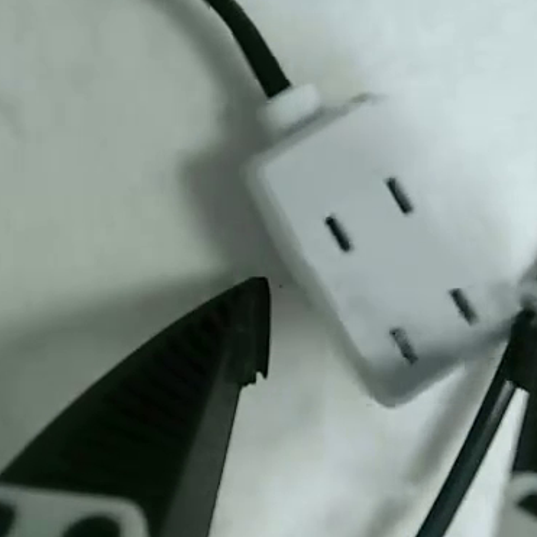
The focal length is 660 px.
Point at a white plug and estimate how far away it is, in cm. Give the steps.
Location: (349, 193)
Edges: (288, 90), (459, 361)
Size in the image = √((459 − 288)² + (361 − 90)²) = 320 px
True size ≈ 5.9 cm
Depth = focal length × true size ÷ size in the image = 660 × 5.9 ÷ 320 = 12.2 cm
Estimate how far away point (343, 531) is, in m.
0.131
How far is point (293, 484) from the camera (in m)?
0.130
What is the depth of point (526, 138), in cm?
13.8
